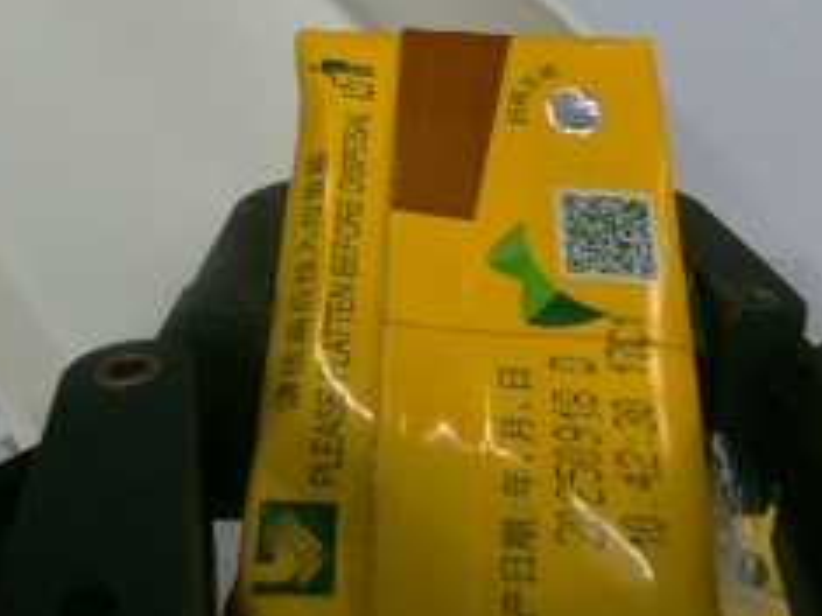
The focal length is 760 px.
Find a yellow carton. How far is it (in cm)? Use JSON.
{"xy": [477, 505], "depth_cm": 6.9}
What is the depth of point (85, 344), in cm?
27.0
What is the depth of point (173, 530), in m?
0.053
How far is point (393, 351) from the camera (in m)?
0.075
